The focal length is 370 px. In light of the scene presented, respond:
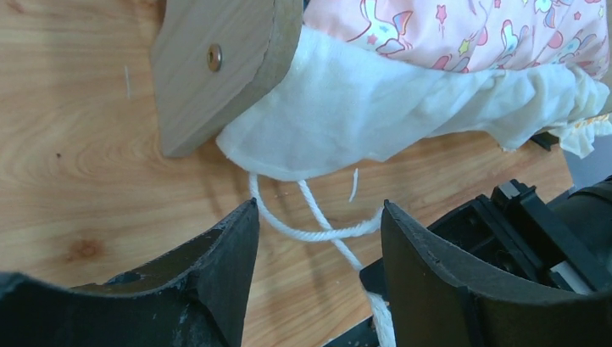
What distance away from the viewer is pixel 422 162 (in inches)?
15.58

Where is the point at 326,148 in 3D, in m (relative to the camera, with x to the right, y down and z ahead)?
(0.012, -0.014, 0.202)

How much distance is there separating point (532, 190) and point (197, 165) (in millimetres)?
201

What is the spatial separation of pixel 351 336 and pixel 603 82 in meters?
0.396

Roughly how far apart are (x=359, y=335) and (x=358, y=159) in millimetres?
174

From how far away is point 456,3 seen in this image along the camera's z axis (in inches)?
7.26

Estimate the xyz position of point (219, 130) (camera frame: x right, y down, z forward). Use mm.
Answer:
(-45, -23, 194)

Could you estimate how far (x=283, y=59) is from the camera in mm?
136

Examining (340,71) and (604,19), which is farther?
(604,19)

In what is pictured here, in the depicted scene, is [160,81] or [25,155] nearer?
[25,155]

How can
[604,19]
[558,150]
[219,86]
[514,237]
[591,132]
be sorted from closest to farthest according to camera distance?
[219,86]
[514,237]
[604,19]
[591,132]
[558,150]

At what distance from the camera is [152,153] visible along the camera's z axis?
23.5cm

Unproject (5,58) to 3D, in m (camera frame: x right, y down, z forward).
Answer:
(-0.162, -0.062, 0.202)

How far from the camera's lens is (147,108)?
239 mm

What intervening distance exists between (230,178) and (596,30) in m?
0.334

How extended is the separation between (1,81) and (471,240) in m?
0.269

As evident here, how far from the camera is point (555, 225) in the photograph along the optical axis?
6.79 inches

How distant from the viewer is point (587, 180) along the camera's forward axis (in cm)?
67.7

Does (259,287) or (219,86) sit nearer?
(219,86)

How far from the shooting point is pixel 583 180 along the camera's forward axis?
26.88 inches

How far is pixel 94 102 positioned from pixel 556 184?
0.677 m

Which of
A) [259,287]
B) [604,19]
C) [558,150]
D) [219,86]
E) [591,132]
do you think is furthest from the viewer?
[558,150]

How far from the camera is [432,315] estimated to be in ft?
0.265
